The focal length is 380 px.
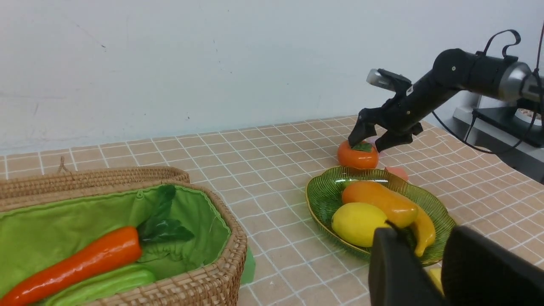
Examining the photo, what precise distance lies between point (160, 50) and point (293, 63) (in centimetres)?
31.5

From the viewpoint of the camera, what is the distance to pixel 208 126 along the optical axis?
34.12 inches

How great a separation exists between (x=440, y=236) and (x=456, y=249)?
1.822 feet

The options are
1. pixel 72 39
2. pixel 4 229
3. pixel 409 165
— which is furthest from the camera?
pixel 409 165

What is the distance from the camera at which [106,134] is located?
0.748 meters

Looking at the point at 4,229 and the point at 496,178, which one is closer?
the point at 4,229

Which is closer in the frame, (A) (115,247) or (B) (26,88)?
(A) (115,247)

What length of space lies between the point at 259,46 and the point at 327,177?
0.328 m

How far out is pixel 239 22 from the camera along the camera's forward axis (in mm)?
777

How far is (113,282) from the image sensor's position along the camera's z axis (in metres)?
0.382

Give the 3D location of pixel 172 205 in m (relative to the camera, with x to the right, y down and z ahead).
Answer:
(-0.122, 0.056, 0.456)

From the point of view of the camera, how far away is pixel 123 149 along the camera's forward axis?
755 mm

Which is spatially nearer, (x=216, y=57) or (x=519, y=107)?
(x=519, y=107)

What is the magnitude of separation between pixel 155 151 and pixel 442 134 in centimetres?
80.3

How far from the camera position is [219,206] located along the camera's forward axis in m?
0.429

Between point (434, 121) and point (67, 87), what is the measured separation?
119.0 cm

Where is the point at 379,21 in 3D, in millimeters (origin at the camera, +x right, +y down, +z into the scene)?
(266, -345, 978)

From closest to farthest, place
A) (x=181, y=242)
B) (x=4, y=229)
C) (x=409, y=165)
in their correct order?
(x=4, y=229) → (x=181, y=242) → (x=409, y=165)

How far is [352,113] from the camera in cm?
111.5

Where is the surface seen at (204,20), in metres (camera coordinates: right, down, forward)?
(-0.135, -0.263, 0.737)

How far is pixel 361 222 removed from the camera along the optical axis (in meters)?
0.557

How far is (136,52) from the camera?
27.62 inches

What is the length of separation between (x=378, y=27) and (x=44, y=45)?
29.47 inches
